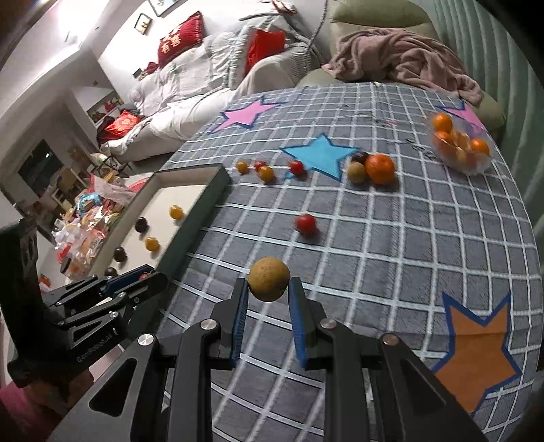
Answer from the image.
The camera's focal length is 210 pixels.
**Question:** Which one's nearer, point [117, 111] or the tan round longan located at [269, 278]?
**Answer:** The tan round longan located at [269, 278] is the nearer one.

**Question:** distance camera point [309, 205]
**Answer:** It's 25 cm away.

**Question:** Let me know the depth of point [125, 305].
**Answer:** Maybe 12 cm.

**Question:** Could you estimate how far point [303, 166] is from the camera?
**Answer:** It's roughly 28 cm from the lens.

